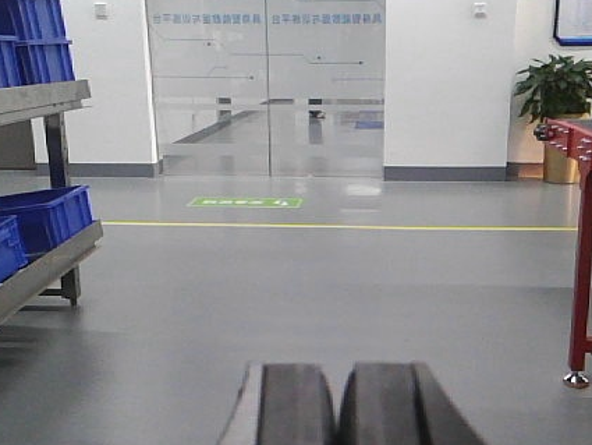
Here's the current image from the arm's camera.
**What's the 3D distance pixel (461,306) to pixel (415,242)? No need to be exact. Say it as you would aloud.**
three feet

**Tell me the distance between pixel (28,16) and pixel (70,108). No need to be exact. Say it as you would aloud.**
one foot

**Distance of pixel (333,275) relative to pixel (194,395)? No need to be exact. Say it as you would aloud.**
four feet

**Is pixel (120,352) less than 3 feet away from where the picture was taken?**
no

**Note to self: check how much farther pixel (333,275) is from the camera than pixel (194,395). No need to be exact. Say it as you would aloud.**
three feet

